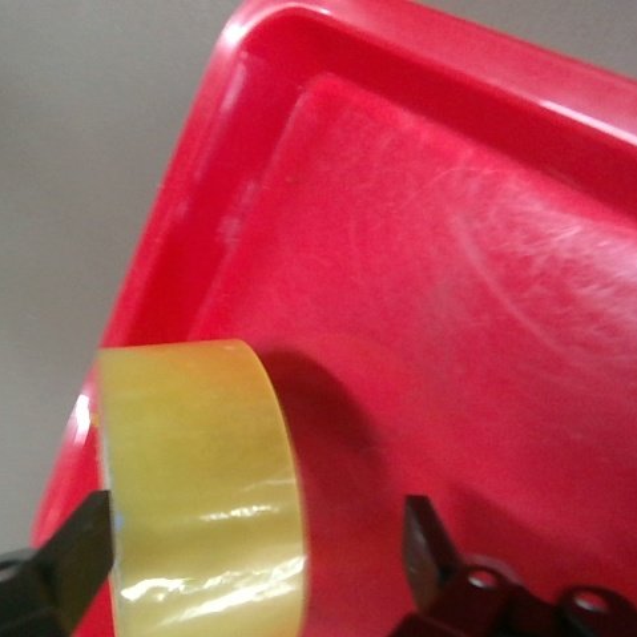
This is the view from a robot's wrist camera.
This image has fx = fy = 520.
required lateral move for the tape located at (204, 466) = left
